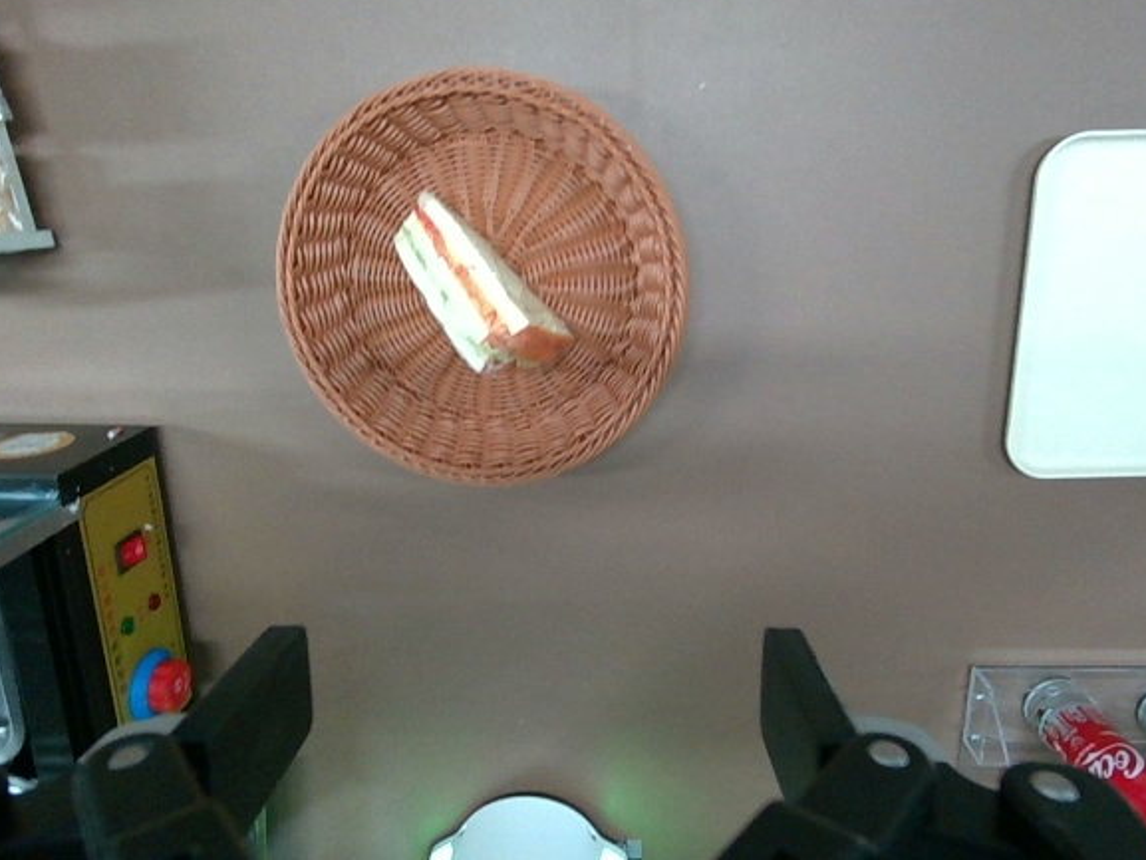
(1) Can you tell how far the red button is from the camera?
Solution: Around 607 mm.
(2) How far apart are the sandwich at pixel (479,285) and the cream tray at pixel (1131,302) in real space, point to point?
Solution: About 491 mm apart.
(3) Looking at the round reddish-brown basket, how wide is it?
Solution: Close to 292 mm.
